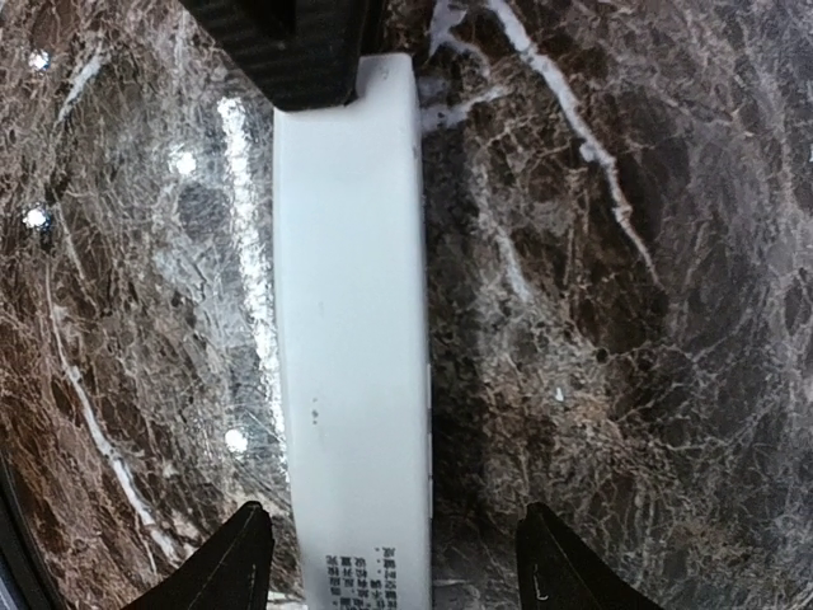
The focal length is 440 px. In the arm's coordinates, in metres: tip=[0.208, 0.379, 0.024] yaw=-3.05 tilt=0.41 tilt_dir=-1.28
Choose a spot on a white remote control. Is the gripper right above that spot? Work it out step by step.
White remote control: pixel (348, 215)
Spot straight below the gripper: (396, 527)
Error right in the picture ≈ -0.007 m
Error up in the picture ≈ 0.069 m
Picture right, in the arm's axes = (cos(yaw), sin(yaw)) = (cos(-3.05), sin(-3.05)) = (-0.996, -0.091)
Picture up, in the arm's axes = (-sin(yaw), cos(yaw)) = (0.091, -0.996)
Move = error right * picture right + error up * picture up = -0.007 * (-0.996, -0.091) + 0.069 * (0.091, -0.996) = (0.013, -0.068) m
New position = tip + move = (0.208, 0.379) + (0.013, -0.068) = (0.221, 0.311) m
Distance to move = sqrt(0.013^2 + (-0.068)^2) = 0.069 m
Lined up (within 0.02 m)? 0.069 >= 0.02, so no
